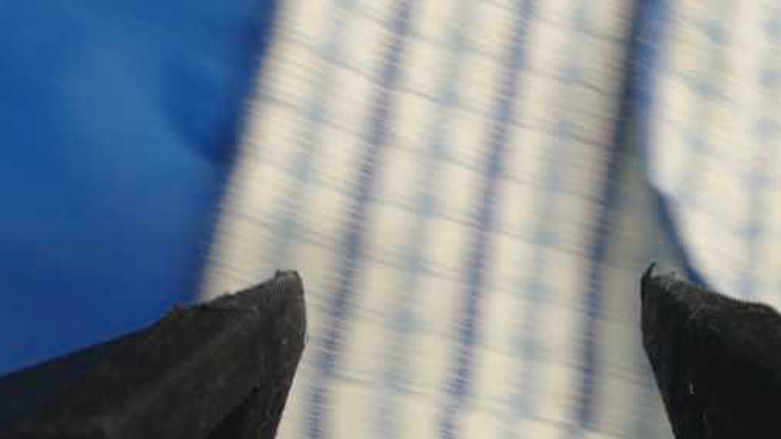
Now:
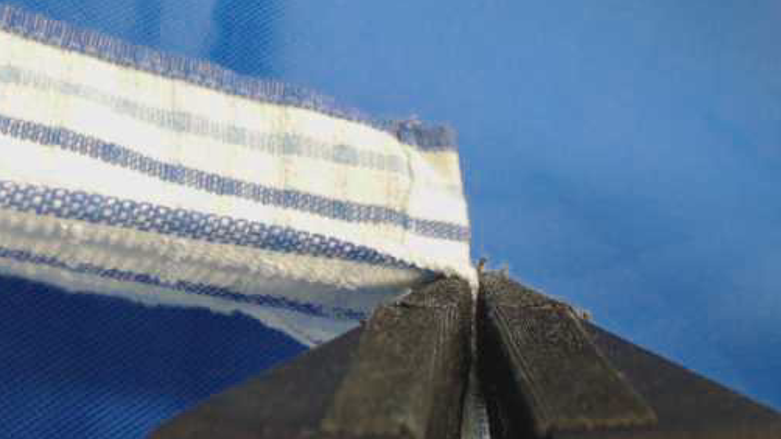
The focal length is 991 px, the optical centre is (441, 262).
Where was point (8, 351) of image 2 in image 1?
out of view
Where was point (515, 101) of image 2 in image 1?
out of view
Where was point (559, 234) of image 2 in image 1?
out of view
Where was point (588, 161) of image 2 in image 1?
out of view
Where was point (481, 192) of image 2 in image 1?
out of view
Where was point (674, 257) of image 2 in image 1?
out of view
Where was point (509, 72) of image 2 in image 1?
out of view
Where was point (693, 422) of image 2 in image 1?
on the gripper
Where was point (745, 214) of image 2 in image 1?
out of view
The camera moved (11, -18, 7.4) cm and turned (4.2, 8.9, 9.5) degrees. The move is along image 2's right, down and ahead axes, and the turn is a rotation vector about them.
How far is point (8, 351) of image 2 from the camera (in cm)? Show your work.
Same point in image 1: out of view, so can't triangulate
Estimated depth ≈ 21.6 cm
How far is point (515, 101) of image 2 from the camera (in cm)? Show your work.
Same point in image 1: out of view, so can't triangulate
Estimated depth ≈ 28.0 cm
